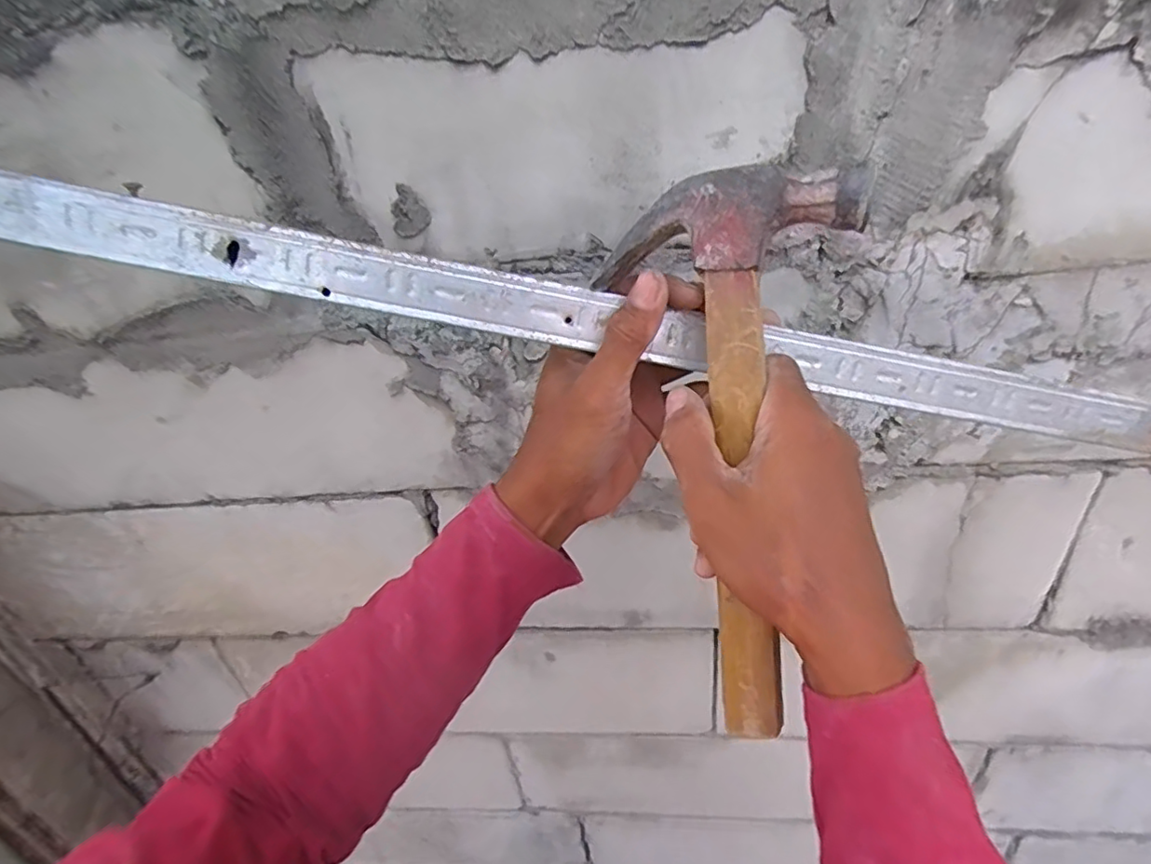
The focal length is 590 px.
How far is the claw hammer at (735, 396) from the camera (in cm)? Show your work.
Edges: (827, 169), (731, 736)
Physical size parallel to the image plane ≈ 27.3 cm
Apparent size = √((827 - 731)² + (736 - 169)²) = 575 px
Depth = focal length × physical size / apparent size = 590 × 27.3 / 575 = 28.0 cm
